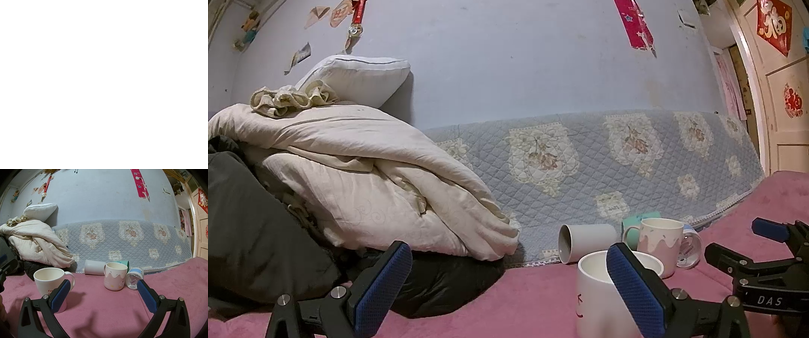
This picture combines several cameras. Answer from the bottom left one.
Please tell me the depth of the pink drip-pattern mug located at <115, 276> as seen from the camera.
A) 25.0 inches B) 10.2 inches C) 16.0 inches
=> B)
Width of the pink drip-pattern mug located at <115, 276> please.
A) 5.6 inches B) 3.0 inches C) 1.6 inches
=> B)
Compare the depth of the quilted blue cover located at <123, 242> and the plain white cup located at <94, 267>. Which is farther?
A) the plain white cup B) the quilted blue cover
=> B)
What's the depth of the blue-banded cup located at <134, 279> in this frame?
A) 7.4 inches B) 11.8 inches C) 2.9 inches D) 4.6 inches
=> B)
